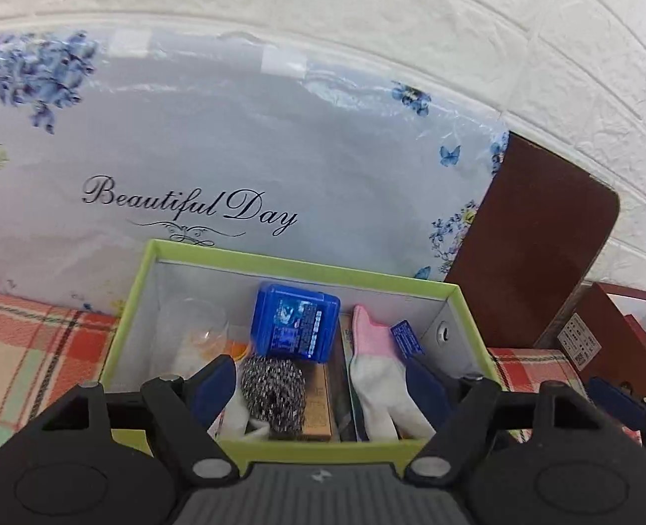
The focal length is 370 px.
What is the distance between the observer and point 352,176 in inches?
10.57

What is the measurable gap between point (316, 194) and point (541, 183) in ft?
0.68

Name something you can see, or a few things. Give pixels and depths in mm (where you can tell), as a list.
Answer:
- steel-wool scourer [273,392]: 238 mm
- blue plastic tub [294,327]: 265 mm
- floral cushion [226,142]: 240 mm
- green-edged cardboard box [326,451]: 187 mm
- white brick-pattern wall [425,8]: 216 mm
- checked tablecloth [1,357]

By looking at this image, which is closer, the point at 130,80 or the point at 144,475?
the point at 144,475

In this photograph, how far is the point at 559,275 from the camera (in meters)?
0.37

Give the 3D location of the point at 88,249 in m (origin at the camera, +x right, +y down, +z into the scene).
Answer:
(-0.202, -0.013, 0.273)

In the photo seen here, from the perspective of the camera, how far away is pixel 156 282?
0.28 meters

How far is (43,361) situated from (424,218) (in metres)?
0.35

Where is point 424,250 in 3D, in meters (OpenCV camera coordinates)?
(0.089, -0.011, 0.319)

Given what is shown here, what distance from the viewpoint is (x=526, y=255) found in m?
0.34

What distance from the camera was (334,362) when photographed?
0.31 meters

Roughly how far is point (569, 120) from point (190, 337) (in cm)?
40.4

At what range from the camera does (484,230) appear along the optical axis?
1.041 feet

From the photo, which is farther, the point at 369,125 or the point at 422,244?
the point at 422,244

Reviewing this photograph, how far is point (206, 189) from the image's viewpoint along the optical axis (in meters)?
0.26

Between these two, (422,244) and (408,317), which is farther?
(408,317)

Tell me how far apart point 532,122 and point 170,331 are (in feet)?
1.22

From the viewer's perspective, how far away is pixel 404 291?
13.04 inches
